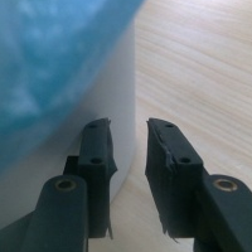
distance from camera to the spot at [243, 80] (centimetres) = 24
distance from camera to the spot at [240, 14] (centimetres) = 29
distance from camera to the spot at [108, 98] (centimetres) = 13
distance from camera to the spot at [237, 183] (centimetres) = 8
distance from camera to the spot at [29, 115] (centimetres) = 9
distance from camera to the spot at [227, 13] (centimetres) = 30
